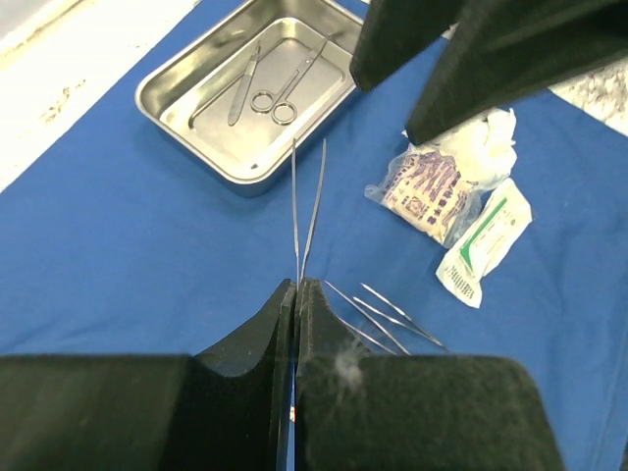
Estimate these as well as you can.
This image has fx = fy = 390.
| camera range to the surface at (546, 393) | 341 mm |
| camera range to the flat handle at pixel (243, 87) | 423 mm |
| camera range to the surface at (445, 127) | 141 mm |
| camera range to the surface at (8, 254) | 338 mm |
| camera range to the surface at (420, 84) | 444 mm |
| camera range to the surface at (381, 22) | 158 mm |
